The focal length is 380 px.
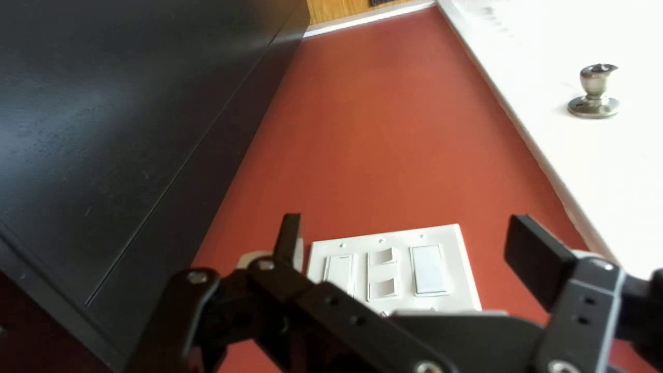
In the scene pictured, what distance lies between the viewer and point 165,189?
0.412 m

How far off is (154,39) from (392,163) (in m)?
0.334

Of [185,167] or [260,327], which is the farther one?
[185,167]

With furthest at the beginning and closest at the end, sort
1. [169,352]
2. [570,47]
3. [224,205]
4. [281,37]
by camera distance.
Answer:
1. [281,37]
2. [570,47]
3. [224,205]
4. [169,352]

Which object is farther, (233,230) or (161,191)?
(233,230)

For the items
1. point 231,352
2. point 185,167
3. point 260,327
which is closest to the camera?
point 260,327

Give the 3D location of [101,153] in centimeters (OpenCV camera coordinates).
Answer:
(-20.2, -3.0, 33.1)

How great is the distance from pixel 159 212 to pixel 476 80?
0.578 m

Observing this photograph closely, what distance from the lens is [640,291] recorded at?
111 millimetres

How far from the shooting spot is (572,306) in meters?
0.090

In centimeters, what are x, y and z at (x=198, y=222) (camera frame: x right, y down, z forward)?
(-16.4, 4.2, 46.4)

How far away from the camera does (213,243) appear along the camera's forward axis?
1.613ft

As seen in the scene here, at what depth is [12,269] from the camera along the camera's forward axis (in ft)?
0.813

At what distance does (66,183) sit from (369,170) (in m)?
0.359

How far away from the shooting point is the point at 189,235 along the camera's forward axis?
44.4cm

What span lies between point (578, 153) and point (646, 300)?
0.433 metres

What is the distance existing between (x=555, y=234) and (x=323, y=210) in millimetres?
263

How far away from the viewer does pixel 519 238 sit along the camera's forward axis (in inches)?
5.87

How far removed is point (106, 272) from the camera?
320mm

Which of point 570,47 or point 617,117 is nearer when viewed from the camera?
point 617,117

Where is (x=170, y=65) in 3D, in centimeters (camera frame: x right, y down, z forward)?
(-19.2, -14.5, 44.8)

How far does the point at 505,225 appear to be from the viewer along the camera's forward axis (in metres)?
0.408

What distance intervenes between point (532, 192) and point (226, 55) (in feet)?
1.591
